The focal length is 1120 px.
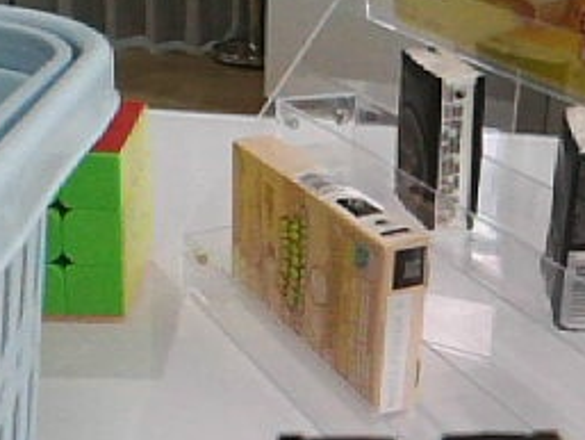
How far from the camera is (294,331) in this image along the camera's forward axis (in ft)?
1.814

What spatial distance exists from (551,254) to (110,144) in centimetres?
23.2

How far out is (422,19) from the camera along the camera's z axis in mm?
575

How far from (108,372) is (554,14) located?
263mm

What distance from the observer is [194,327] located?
1.911 feet

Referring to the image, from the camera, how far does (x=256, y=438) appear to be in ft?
1.602

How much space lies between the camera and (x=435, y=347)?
22.16 inches

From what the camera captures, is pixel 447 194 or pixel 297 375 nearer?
pixel 447 194

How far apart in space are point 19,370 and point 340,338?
7.33 inches

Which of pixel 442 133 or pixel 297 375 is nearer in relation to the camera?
pixel 442 133

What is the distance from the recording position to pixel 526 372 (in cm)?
54.4

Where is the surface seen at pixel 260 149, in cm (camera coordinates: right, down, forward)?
(-1.6, -3.6, 57.7)

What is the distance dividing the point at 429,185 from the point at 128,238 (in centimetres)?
16.6

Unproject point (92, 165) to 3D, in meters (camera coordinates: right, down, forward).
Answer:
(-0.095, -0.026, 0.550)

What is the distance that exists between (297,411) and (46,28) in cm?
21.2

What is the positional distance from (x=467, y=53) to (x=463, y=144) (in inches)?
2.85

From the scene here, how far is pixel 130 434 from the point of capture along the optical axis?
1.611 feet

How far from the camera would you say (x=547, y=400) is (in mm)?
519

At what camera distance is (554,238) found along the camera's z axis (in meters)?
0.431

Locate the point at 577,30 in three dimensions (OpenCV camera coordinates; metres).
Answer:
(0.122, -0.081, 0.473)
